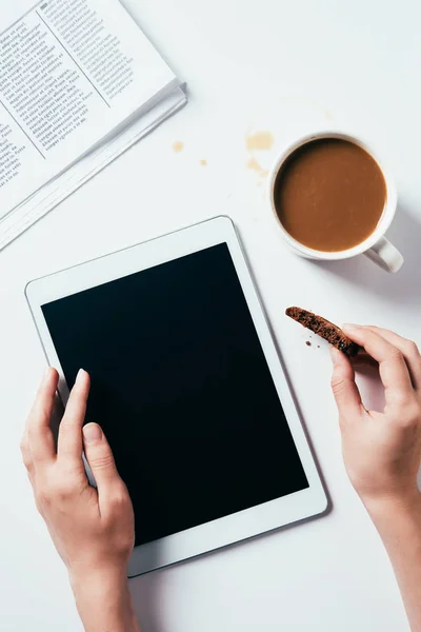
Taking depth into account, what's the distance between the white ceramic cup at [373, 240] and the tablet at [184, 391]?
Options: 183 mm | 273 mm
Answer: 183 mm
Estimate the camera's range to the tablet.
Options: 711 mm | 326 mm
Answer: 711 mm
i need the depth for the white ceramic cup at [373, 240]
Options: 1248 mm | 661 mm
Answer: 661 mm
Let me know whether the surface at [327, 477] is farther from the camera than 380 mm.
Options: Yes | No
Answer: Yes
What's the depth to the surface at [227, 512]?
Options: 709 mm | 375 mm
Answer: 709 mm
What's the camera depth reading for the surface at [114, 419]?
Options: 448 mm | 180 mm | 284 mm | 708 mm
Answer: 708 mm
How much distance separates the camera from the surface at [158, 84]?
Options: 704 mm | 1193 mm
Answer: 704 mm
